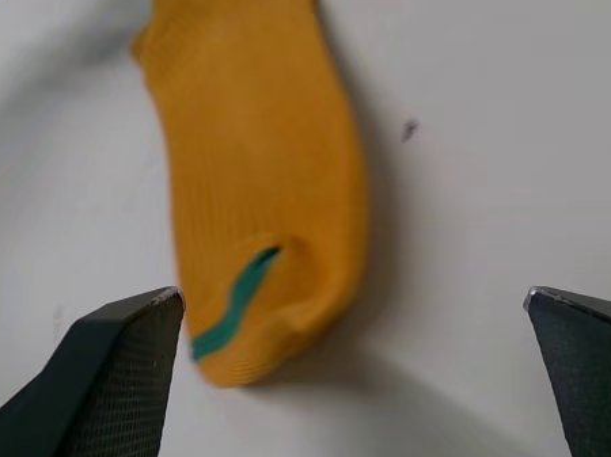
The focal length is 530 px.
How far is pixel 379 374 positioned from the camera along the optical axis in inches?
4.70

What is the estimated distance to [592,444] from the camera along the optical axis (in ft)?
0.260

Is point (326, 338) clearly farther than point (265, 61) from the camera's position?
No

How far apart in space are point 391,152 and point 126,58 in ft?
0.579

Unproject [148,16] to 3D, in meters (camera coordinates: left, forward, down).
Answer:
(0.079, 0.269, -0.106)

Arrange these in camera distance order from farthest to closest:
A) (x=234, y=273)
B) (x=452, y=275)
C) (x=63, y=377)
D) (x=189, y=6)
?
1. (x=189, y=6)
2. (x=234, y=273)
3. (x=452, y=275)
4. (x=63, y=377)

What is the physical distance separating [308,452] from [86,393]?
7.3cm

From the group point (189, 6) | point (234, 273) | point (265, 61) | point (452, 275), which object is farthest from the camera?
point (189, 6)

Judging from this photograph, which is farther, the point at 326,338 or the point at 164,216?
the point at 164,216

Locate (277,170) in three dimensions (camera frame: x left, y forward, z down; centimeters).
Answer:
(0.9, 16.1, -1.7)

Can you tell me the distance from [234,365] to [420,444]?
0.163ft

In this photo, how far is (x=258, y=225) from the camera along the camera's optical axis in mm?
154

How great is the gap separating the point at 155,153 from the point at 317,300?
11.4 cm

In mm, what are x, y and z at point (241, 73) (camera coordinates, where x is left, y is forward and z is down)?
(23, 191, -55)

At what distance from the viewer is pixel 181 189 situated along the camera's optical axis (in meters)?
0.187

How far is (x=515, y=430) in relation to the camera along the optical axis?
0.097 meters

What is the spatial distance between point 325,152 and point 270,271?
0.039m

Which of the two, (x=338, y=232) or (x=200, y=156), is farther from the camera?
(x=200, y=156)

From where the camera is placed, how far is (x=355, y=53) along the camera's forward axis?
0.558 ft

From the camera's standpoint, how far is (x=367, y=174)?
0.145 meters

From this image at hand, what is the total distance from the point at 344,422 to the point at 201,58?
0.155 metres

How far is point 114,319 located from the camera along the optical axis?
76 millimetres

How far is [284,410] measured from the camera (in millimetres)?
129
